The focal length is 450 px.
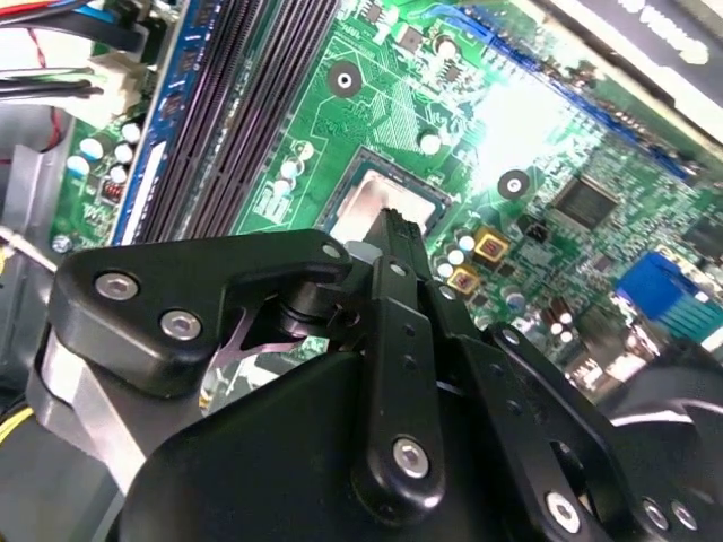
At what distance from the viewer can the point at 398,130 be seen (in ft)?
0.54

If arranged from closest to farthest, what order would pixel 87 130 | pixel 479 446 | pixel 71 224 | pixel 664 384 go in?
pixel 479 446, pixel 664 384, pixel 87 130, pixel 71 224

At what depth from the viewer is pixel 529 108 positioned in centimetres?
16.0

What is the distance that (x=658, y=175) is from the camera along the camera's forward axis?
0.558ft

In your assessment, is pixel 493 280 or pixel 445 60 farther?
pixel 493 280

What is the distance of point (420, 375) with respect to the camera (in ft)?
0.27

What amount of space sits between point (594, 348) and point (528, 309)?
0.03m

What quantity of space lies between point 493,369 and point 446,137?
10.0 centimetres

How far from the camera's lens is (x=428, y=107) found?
16.1 cm

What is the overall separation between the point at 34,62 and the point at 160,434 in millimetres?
151

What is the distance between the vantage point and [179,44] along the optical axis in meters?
0.12

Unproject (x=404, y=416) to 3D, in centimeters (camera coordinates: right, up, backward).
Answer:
(0.7, -2.3, -7.0)

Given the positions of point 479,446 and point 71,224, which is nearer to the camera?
point 479,446

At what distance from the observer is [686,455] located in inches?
5.42

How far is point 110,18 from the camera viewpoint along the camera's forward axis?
0.13m

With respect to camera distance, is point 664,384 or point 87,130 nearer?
point 664,384

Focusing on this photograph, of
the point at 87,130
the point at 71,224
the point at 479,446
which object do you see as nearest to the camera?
the point at 479,446

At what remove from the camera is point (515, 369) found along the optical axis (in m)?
0.11

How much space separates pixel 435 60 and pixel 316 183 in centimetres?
6.2

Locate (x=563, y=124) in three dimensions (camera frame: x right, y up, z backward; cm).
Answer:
(7.4, 5.2, -16.2)

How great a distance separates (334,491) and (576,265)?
166 millimetres

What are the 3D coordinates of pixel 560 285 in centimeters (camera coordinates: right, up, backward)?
(8.8, -0.7, -19.6)

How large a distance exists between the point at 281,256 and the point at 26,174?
150 millimetres
